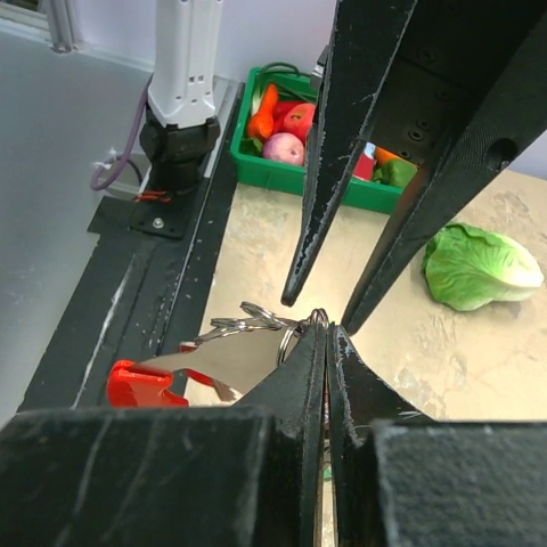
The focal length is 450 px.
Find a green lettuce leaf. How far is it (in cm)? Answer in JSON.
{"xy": [474, 267], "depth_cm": 62.5}
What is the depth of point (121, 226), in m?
0.588
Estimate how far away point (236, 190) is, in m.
0.687
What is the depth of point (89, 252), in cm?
55.5
